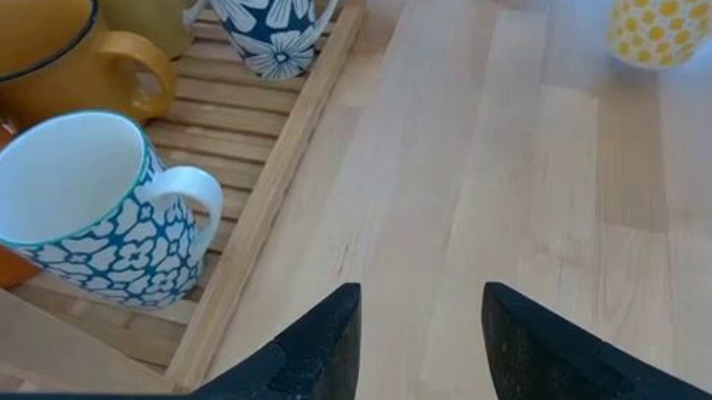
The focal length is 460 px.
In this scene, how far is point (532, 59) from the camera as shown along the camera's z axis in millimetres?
411

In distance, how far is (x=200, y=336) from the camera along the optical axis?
275mm

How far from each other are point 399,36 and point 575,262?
10.54 inches

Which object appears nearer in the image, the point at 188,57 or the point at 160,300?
the point at 160,300

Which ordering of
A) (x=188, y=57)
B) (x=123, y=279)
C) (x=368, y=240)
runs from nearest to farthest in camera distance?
(x=123, y=279)
(x=368, y=240)
(x=188, y=57)

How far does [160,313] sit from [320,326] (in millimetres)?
254

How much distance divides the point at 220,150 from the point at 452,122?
18.6 centimetres

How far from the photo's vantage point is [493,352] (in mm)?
94

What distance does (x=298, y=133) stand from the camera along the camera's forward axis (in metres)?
0.359

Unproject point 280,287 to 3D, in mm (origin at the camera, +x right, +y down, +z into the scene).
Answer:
(-49, 58, 304)

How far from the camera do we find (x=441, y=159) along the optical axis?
0.355 meters

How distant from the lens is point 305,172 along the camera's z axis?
35.9 centimetres

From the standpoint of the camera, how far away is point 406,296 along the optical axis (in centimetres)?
29.2

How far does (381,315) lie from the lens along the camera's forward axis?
0.287 m

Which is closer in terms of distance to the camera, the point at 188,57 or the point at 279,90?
the point at 279,90

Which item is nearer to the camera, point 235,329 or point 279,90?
point 235,329

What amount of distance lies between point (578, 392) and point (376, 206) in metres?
0.273

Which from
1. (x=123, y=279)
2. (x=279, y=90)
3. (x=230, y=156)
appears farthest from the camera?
(x=279, y=90)

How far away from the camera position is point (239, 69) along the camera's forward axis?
0.428 meters

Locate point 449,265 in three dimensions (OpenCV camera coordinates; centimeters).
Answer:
(6.2, 4.3, 30.2)

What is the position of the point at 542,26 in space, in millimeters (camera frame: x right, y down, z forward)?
(177, -165, 436)

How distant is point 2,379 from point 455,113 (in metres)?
0.361

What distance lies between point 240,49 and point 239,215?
0.148m
